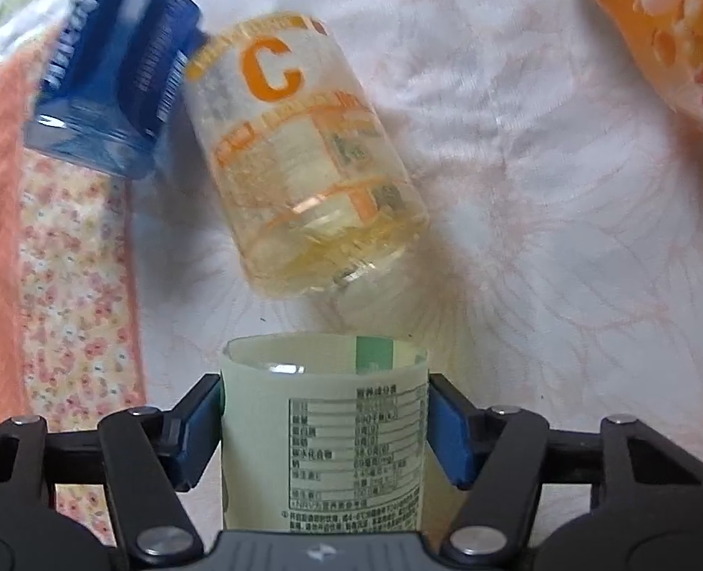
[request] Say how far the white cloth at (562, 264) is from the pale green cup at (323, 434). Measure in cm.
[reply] 10.1
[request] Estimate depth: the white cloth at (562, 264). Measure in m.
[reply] 0.164
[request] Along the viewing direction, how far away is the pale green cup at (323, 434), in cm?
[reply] 10.7
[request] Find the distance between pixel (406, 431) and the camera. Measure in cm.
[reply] 11.4
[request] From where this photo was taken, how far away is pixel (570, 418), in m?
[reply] 0.160
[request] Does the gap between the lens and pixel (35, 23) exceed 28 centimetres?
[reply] yes
